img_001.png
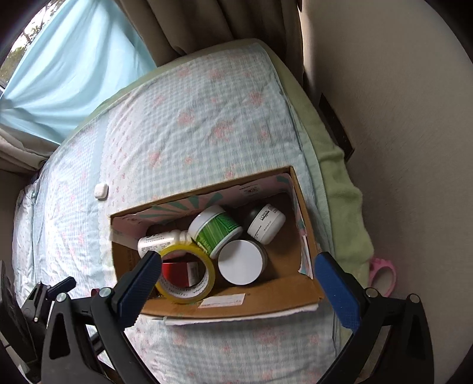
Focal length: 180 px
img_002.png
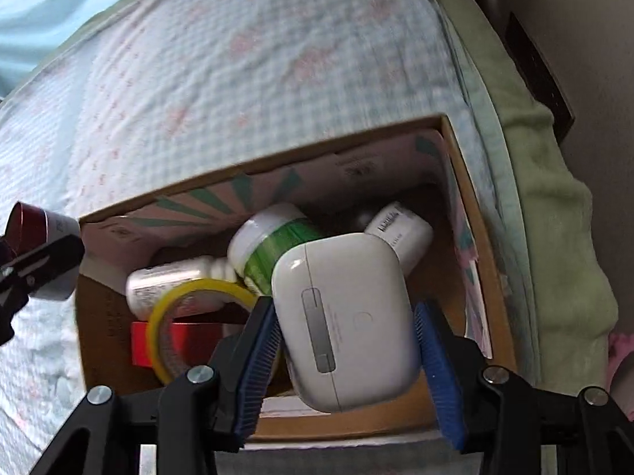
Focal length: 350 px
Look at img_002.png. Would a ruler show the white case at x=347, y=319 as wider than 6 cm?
No
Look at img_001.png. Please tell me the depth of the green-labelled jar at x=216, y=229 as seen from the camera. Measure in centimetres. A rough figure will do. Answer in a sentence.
The green-labelled jar at x=216, y=229 is at a depth of 25 cm.
